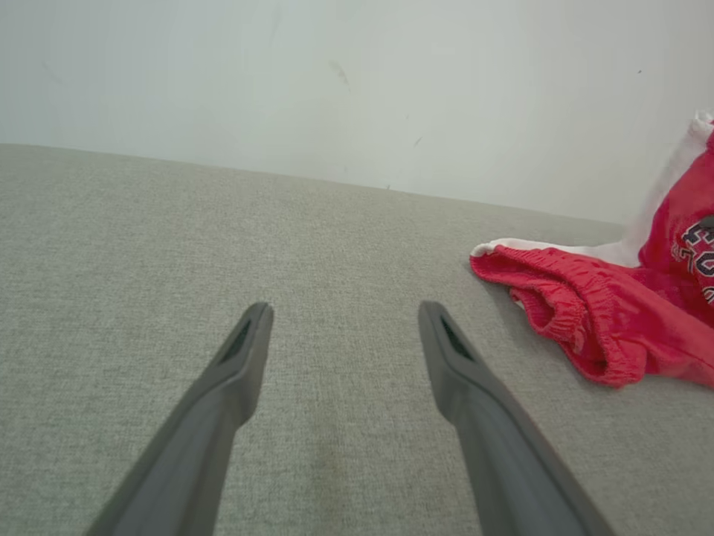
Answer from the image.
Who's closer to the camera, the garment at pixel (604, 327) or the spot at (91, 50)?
The garment at pixel (604, 327)
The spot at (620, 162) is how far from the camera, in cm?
77.2 centimeters
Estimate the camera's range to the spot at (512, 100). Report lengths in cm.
64.0 centimeters
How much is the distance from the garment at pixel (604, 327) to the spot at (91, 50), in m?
0.658 meters
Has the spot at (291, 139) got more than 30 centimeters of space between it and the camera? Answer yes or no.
Yes
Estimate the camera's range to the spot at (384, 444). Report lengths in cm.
15.8 centimeters
